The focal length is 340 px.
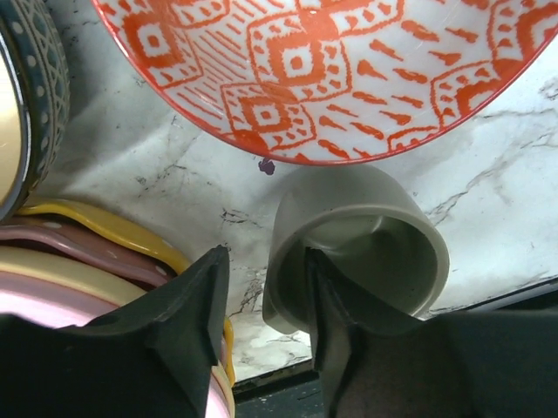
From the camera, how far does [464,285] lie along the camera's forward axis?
0.20 meters

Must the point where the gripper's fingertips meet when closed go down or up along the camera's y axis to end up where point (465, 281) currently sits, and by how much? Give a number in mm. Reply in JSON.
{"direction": "down", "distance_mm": 21}

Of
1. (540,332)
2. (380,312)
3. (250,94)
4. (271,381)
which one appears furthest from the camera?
(271,381)

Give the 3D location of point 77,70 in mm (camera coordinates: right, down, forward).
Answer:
(-83, -58, 138)

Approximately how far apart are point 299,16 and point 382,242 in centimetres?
10.1

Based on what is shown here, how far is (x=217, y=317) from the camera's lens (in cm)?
11.6

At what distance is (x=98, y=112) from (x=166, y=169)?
0.121 ft

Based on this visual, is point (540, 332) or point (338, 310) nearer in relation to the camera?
point (540, 332)

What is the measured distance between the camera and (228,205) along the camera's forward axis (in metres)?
0.17

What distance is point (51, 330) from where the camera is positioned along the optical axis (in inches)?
1.49

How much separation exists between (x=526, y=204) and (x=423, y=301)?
0.09m

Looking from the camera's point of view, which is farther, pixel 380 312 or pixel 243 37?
pixel 243 37

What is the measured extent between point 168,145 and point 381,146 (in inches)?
3.88

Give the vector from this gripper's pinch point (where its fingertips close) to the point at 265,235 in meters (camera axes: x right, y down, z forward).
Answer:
(-0.002, -0.007, 0.031)

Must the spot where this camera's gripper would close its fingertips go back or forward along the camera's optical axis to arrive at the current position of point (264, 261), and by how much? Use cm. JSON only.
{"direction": "forward", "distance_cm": 4.1}

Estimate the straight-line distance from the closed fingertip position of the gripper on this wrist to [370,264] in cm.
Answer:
5.0

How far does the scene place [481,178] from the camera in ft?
0.54

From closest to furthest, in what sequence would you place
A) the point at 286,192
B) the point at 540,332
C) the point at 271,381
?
the point at 540,332
the point at 286,192
the point at 271,381

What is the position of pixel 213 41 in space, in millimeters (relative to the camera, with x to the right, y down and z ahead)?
(-22, -55, 108)

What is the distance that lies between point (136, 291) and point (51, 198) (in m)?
0.07

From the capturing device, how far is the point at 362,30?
118mm

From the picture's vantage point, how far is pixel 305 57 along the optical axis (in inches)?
4.73

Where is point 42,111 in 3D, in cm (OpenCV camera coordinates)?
(-6.5, -2.8, 9.1)

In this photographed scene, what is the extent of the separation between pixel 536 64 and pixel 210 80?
13.1cm

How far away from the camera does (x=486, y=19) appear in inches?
3.73

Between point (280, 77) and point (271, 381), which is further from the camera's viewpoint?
point (271, 381)

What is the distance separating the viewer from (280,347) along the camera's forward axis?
0.751 ft
